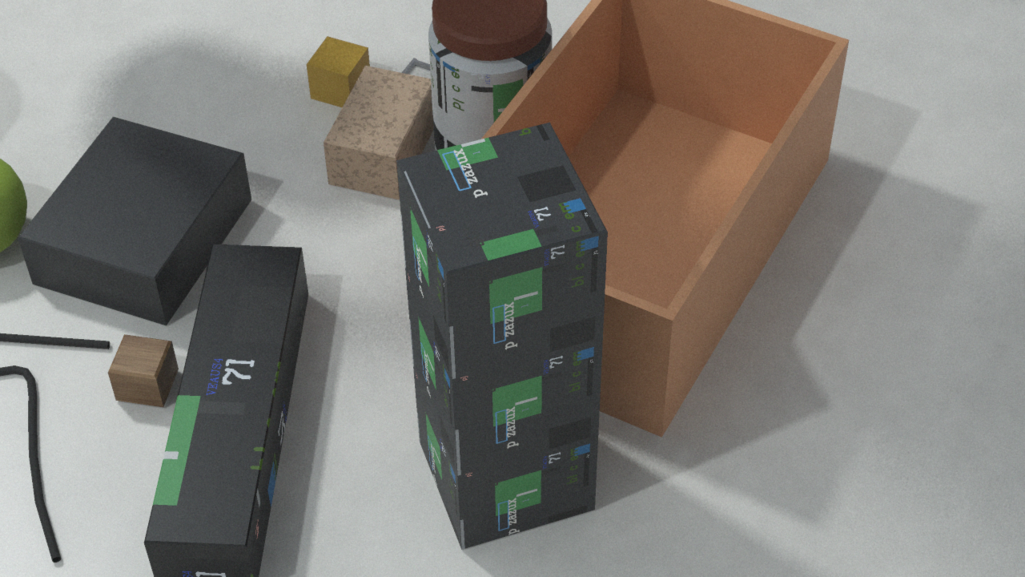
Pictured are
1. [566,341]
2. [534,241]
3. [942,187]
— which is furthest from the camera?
[942,187]

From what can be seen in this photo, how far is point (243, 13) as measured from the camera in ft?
3.538

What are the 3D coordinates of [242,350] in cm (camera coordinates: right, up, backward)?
(-13.1, -3.0, -85.3)

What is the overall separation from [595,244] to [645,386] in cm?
16.5

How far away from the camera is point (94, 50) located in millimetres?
1057

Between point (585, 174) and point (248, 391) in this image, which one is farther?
point (585, 174)

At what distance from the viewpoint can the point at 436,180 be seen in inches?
27.91

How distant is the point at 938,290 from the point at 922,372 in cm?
5.7

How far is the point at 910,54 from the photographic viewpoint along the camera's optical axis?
1.048 metres

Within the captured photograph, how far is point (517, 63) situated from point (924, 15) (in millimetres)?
300

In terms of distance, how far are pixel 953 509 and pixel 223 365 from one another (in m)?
0.354

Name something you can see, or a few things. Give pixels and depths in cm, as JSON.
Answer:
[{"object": "cube", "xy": [335, 70], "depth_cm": 100.4}]

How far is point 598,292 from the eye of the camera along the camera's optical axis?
2.349 ft

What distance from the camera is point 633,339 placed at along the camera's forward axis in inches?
32.31

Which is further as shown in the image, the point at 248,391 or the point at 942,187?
the point at 942,187

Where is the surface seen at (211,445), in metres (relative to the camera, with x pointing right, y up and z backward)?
(-0.140, -0.072, -0.816)

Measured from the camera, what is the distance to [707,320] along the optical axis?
2.826 ft

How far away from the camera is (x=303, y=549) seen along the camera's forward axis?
0.823m
